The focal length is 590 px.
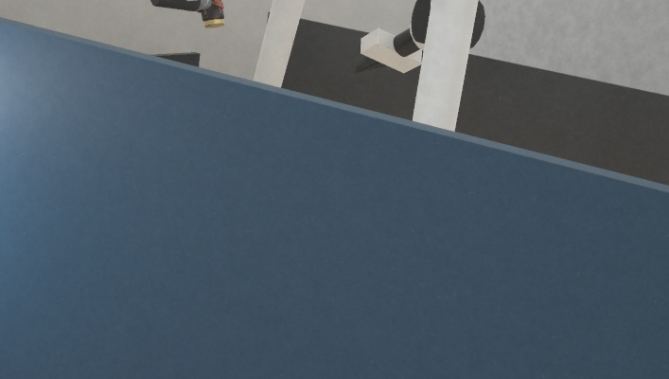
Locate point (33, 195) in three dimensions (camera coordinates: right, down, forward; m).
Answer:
(-0.269, 0.006, 0.532)

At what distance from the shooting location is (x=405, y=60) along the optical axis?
1.357m

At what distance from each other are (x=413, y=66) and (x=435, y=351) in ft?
3.468

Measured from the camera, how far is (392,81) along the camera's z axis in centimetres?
164.8

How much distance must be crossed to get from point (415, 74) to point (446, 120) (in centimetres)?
58.5

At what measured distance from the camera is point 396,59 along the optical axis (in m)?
1.355

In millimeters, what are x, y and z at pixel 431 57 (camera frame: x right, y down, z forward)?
(174, -235, 1049)

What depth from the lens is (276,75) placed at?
1389 millimetres

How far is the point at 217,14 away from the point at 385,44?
0.590 meters

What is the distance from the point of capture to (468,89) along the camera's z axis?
5.157 feet

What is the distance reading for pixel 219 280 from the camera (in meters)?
0.474

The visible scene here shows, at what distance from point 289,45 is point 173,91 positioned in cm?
95.0

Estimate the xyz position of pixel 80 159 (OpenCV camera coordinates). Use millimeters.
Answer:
(-213, -25, 499)

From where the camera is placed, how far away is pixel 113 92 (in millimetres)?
469

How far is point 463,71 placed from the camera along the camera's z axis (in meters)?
1.058

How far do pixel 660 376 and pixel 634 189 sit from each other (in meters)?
0.120

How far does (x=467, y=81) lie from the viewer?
1.568 metres
